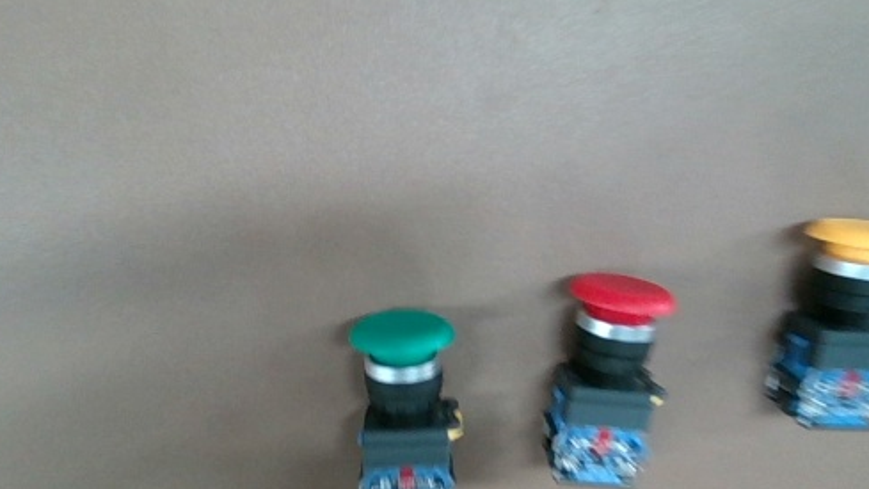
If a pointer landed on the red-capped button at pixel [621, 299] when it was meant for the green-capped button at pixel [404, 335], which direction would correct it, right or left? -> Left
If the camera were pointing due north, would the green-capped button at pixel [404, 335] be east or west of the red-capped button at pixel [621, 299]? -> West
